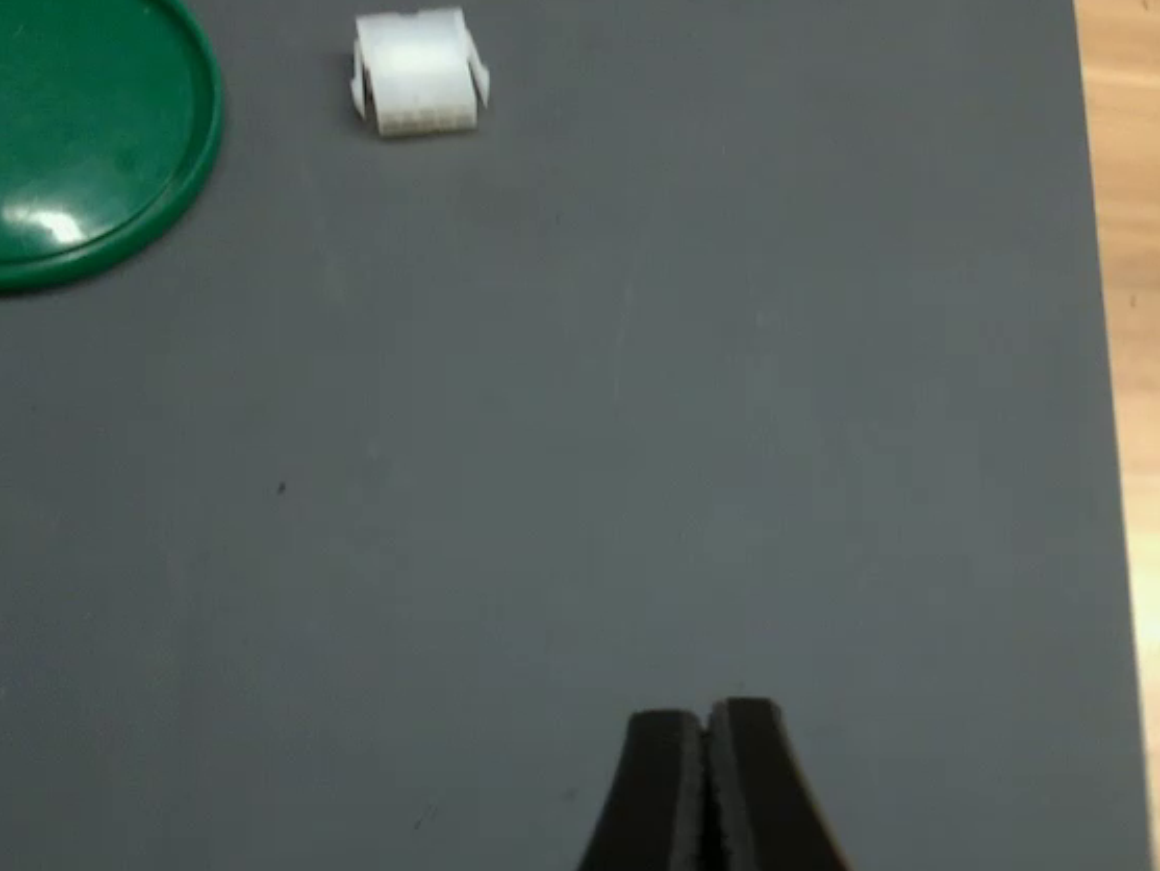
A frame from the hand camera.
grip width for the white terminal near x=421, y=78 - 1.2 inches.
